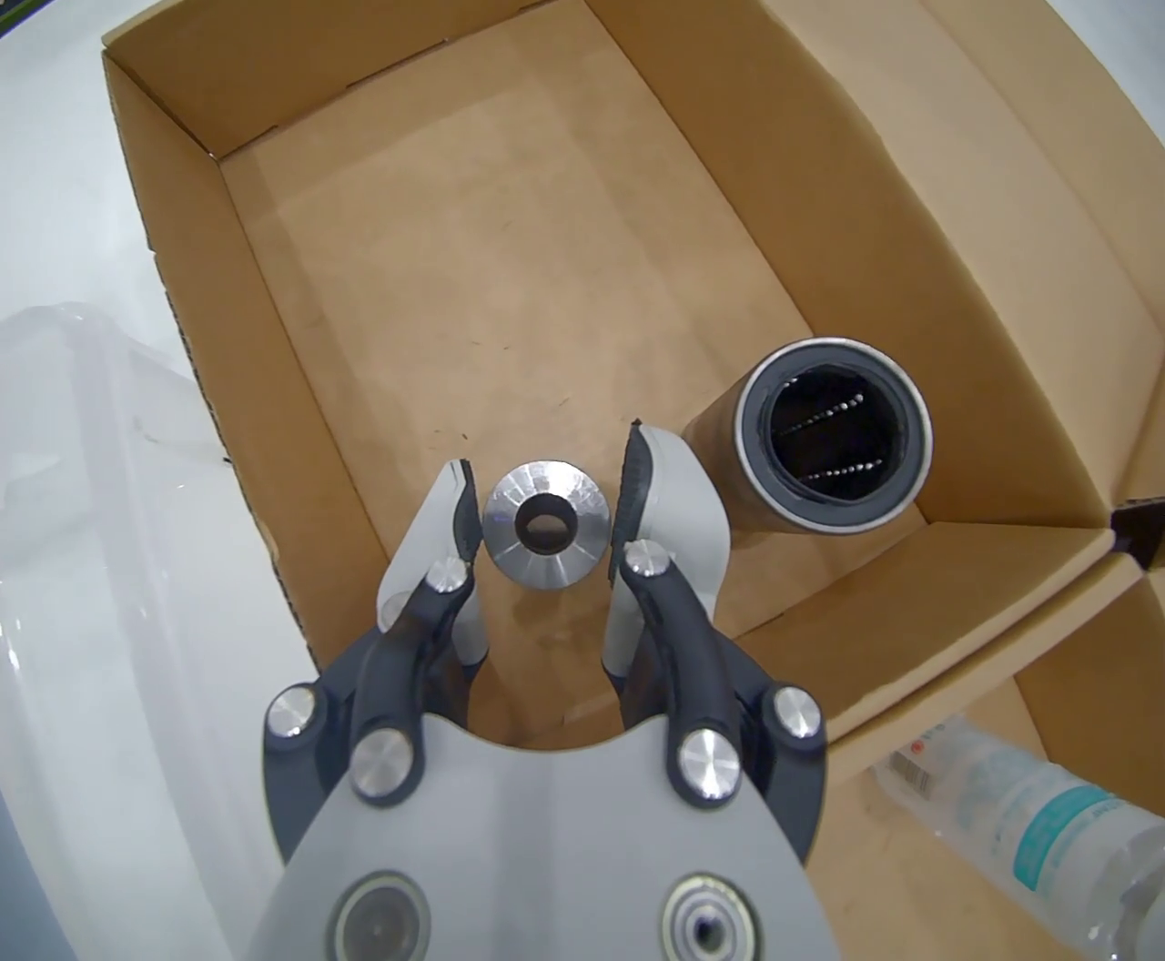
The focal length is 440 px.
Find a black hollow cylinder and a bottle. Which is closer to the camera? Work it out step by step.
Black hollow cylinder: at (823, 439), depth ≈ 13.1 cm
Bottle: at (993, 812), depth ≈ 10.5 cm
Depths: 10.5 < 13.1
Closer to the camera: bottle
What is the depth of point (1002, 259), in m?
0.120
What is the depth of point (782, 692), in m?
0.070
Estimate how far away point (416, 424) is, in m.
0.181
